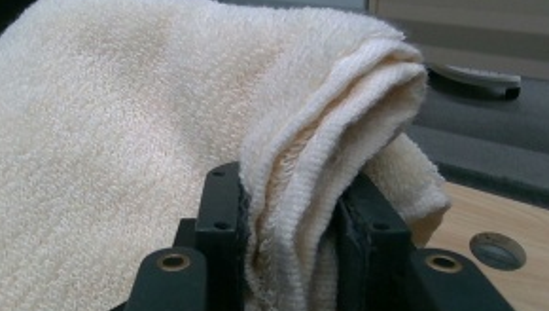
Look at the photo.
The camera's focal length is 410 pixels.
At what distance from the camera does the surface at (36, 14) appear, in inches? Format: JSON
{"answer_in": 4.9}
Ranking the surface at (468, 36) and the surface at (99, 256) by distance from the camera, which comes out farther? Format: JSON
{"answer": "surface at (468, 36)"}
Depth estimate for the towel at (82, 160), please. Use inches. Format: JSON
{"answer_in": 3.9}
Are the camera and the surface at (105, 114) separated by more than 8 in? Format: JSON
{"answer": false}
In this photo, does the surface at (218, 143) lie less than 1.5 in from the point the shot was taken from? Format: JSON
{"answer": false}
